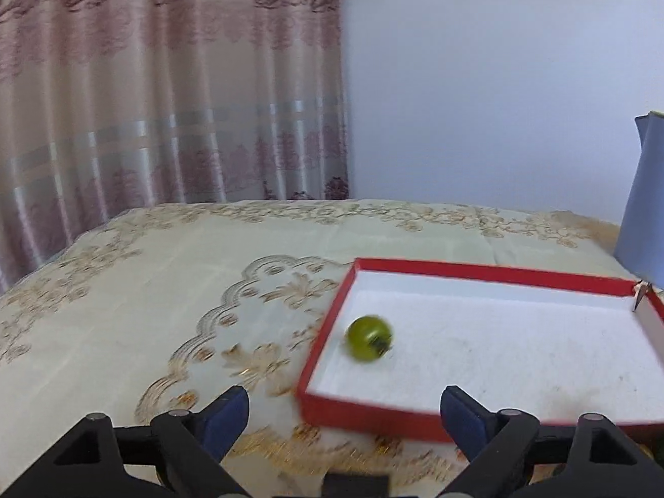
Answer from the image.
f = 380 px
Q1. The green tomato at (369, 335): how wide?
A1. 3.5 cm

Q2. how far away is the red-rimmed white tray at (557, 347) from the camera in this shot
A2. 28.9 cm

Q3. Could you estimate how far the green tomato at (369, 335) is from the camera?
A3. 27.4 cm

